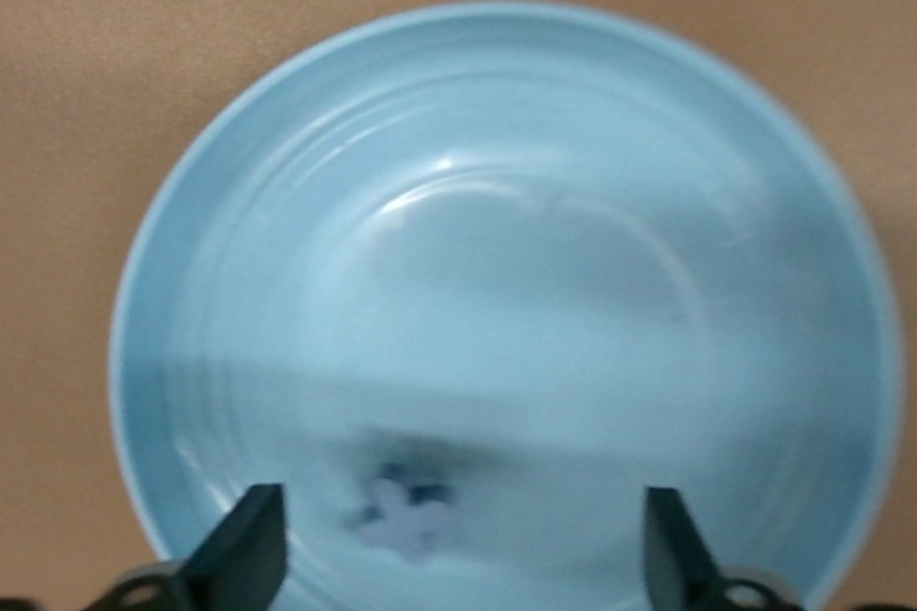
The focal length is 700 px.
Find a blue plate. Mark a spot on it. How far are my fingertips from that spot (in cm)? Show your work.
Where the fingertips would meet: pixel (463, 533), depth ≈ 16.4 cm
Blue plate: pixel (514, 255), depth ≈ 19.0 cm
Ahead = object depth - fingertip depth = 19.0 - 16.4 = 2.6 cm
Right of the fingertips ≈ 1.2 cm
Down from the fingertips ≈ -6.7 cm
Straight-line distance = sqrt(ahead^2 + right^2 + down^2) = sqrt(2.6^2 + 1.2^2 + (-6.7)^2) = 7.3 cm
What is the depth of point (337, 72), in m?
0.168
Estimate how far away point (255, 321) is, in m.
0.190
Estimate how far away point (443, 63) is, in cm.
17.3
